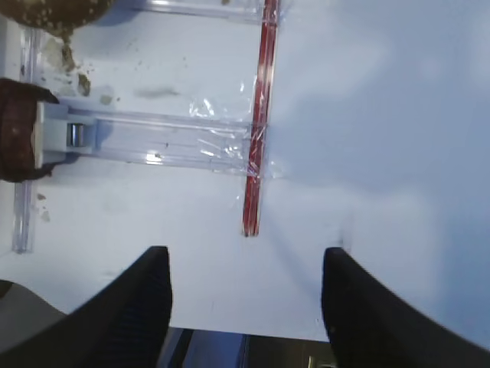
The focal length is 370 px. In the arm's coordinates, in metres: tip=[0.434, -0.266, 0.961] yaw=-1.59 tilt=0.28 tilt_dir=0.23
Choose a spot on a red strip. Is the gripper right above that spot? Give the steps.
Red strip: at (254, 210)
Going straight down, the gripper lands at: (260, 195)
Offset right in the image ≈ -0.004 m
Offset up in the image ≈ -0.011 m
Image right, in the arm's axes = (cos(yaw), sin(yaw)) = (cos(-1.59), sin(-1.59)) = (-0.019, -1.000)
Image up, in the arm's axes = (-sin(yaw), cos(yaw)) = (1.000, -0.019)
Move = offset right * image right + offset up * image up = -0.004 * (-0.019, -1.000) + (-0.011) * (1.000, -0.019) = (-0.011, 0.004) m
Target = tip + move = (0.434, -0.266) + (-0.011, 0.004) = (0.423, -0.262) m
Distance to move = sqrt((-0.011)^2 + 0.004^2) = 0.012 m
Lined up (within 0.02 m)? 0.012 < 0.02, so yes
